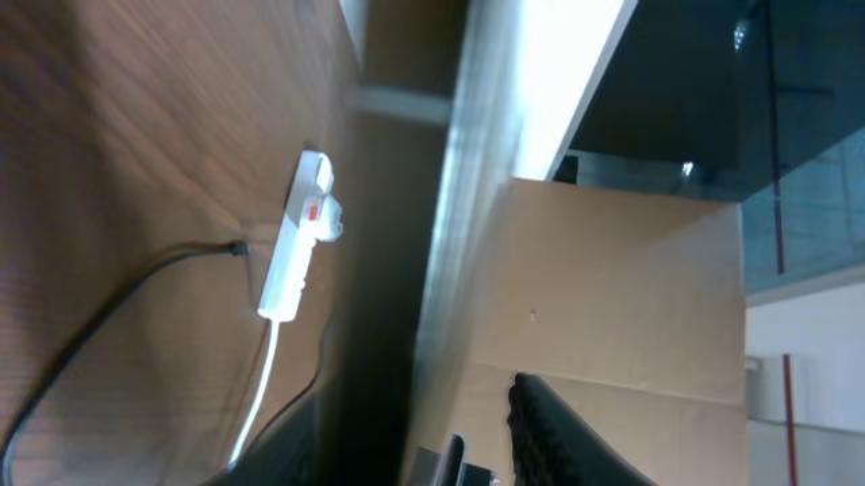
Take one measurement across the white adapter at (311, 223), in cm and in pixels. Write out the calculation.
Actual span ≈ 20.8 cm
Endpoints: (286, 321), (329, 159)
Span in the image = √((329 − 286)² + (321 − 159)²) = 168 px
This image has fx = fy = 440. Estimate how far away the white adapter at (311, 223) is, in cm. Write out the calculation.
Depth = focal length × actual span / span in the image = 440 × 20.8 / 168 = 54.5 cm
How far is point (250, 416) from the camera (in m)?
0.483
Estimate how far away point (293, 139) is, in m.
0.512
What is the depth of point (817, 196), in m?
2.260
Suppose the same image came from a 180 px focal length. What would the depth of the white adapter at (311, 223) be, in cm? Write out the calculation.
Depth = focal length × actual span / span in the image = 180 × 20.8 / 168 = 22.3 cm
